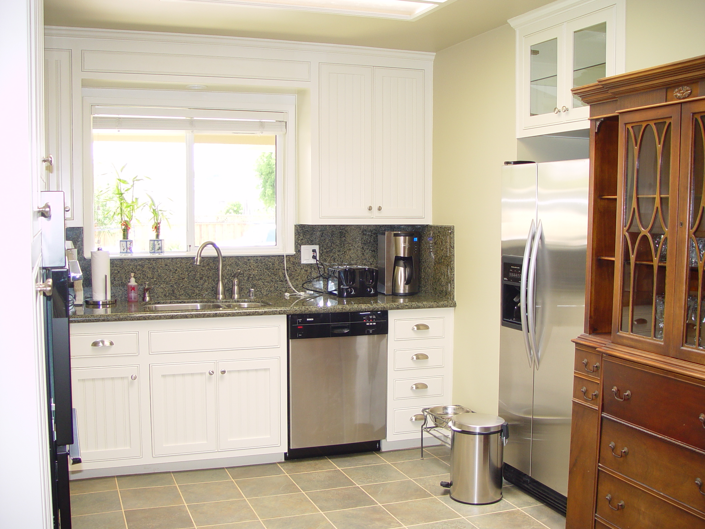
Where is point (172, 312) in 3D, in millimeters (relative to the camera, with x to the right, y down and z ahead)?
(-963, 257, 3328)

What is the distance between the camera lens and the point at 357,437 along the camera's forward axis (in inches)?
145

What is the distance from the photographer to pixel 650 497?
7.18 feet

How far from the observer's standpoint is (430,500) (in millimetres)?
3078

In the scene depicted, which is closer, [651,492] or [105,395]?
[651,492]

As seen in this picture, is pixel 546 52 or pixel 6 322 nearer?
pixel 6 322

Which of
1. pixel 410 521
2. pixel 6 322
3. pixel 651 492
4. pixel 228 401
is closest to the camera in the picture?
pixel 6 322

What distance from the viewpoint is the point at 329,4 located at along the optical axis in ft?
9.69

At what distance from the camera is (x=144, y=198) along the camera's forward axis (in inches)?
153

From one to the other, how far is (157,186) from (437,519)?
2554mm

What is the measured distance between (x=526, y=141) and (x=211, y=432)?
2312 mm

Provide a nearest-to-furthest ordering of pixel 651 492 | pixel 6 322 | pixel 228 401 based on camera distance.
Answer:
pixel 6 322 < pixel 651 492 < pixel 228 401

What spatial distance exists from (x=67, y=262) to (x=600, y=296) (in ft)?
6.60

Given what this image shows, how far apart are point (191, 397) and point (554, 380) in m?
1.90

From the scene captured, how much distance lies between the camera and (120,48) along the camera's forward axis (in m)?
3.50

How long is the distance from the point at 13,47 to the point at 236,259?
9.91 feet

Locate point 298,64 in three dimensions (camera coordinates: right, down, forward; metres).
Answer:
(-0.33, -1.21, 3.76)

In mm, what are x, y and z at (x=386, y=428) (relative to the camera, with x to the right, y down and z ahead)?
(204, 986, 3734)

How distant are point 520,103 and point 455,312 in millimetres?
1305

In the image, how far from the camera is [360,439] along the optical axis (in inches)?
145

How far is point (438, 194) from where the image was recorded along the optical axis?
13.1 ft

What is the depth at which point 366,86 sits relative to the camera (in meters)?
3.90

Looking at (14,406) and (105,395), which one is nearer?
(14,406)
